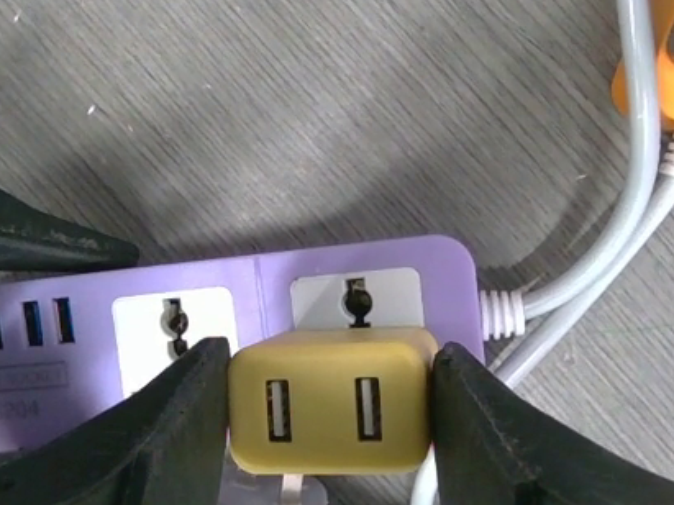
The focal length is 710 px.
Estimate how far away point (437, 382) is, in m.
0.132
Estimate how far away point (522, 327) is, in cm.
19.3
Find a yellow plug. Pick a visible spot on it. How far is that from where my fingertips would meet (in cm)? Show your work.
Where the fingertips would meet: at (326, 357), depth: about 14.9 cm
Yellow plug: at (327, 386), depth: about 13.2 cm
Ahead = object depth - fingertip depth = 13.2 - 14.9 = -1.7 cm
Right of the fingertips: about 0.1 cm
Down from the fingertips: about 0.3 cm
Total distance = sqrt(ahead^2 + right^2 + down^2) = sqrt((-1.7)^2 + 0.1^2 + 0.3^2) = 1.7 cm
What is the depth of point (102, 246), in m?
0.196
